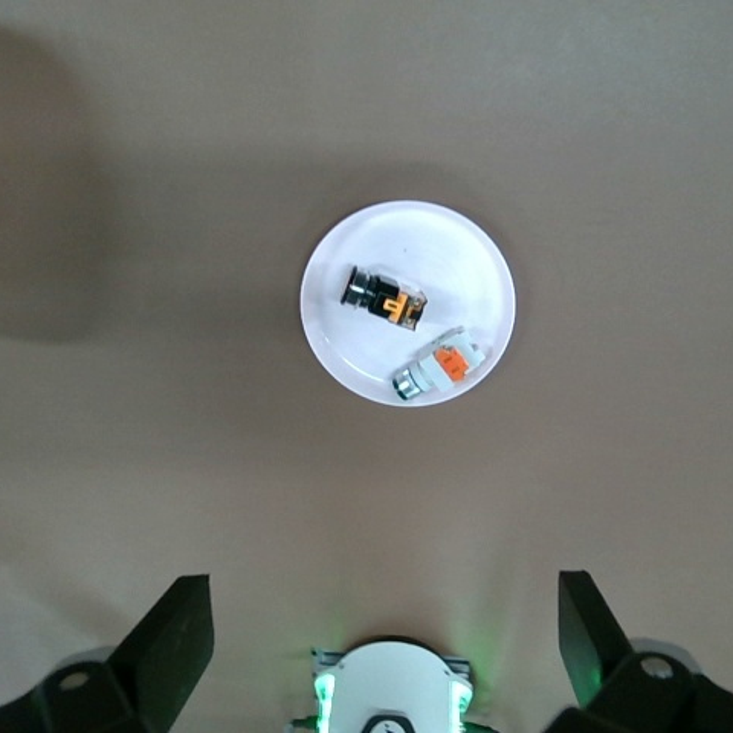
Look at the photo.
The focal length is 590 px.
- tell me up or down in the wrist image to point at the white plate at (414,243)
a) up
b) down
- a
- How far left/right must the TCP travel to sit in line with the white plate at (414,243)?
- 0.6 cm to the right
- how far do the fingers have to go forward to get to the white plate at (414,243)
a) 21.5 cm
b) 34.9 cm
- b
